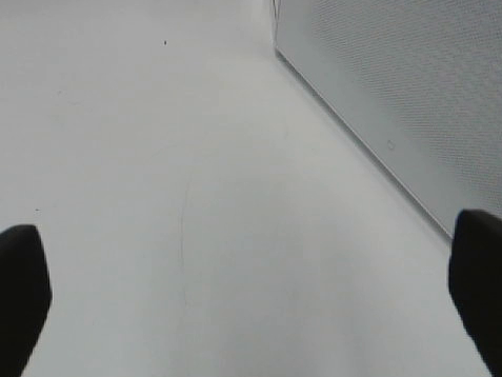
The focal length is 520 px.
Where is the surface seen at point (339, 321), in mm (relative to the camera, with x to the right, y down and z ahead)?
(63, 95, 380)

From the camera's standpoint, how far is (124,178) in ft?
1.453

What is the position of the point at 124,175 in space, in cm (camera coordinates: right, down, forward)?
(-10.8, -1.1, 44.5)

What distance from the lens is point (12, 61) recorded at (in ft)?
1.700

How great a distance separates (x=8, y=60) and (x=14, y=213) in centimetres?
18.7

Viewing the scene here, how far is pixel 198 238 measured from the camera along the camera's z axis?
16.27 inches

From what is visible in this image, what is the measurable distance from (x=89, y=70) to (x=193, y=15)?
137mm

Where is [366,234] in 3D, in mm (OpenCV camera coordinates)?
(94, 37, 423)

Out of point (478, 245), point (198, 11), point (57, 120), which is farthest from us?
point (198, 11)

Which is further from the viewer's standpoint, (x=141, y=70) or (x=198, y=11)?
(x=198, y=11)

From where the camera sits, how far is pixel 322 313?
0.383m

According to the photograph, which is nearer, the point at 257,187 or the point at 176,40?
the point at 257,187

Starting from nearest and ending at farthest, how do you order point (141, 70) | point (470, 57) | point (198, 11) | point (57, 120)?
point (470, 57)
point (57, 120)
point (141, 70)
point (198, 11)

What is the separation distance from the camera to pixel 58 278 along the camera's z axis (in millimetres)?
389

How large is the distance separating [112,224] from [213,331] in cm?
12.0

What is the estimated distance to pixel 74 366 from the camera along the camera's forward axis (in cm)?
35.4

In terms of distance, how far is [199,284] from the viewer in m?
0.392

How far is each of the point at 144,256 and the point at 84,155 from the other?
0.117 meters

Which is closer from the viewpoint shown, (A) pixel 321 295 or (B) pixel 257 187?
(A) pixel 321 295

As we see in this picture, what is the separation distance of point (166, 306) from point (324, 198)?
15.7 centimetres

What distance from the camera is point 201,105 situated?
496 mm

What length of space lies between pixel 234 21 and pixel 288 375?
381 mm

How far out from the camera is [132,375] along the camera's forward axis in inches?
13.89
